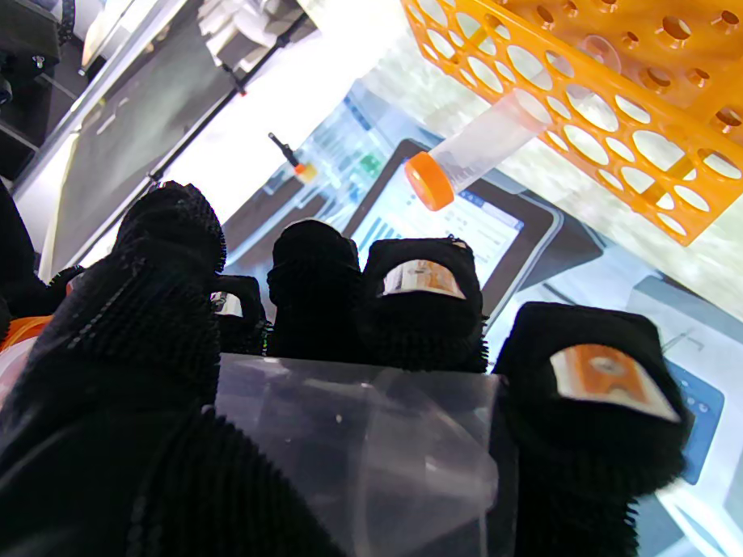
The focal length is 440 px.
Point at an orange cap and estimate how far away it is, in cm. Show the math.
Pixel: (430, 183)
Edges: (413, 158), (445, 205)
Span in pixels = √((445 - 413)² + (205 - 158)²) = 57 px
Real span ≈ 3.2 cm
Distance = focal length · real span / span in pixels = 440 · 3.2 / 57 = 24.7 cm
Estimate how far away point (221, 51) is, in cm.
171.9
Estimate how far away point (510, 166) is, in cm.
57.5
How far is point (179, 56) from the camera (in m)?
2.086
